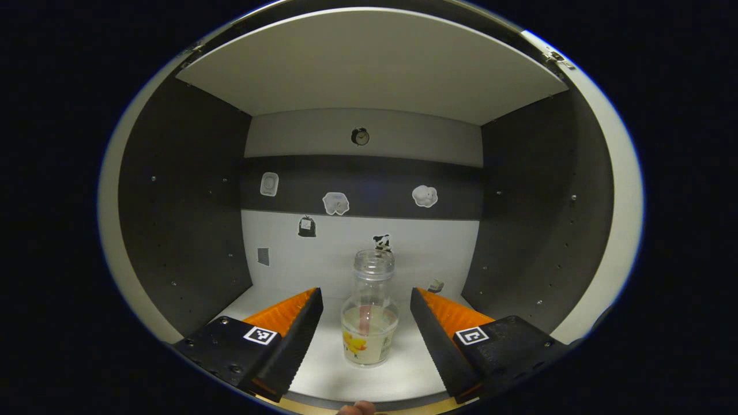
The actual distance between the spot at 305,169 and the spot at 248,176 is close to 12.1 cm.
The depth of the spot at 248,176 is 29.7 cm.
The distance from the camera to the spot at 309,196 is 30.5 cm.
Between the spot at 319,75 and the spot at 215,249, the greater distance from the camera belongs to the spot at 215,249.
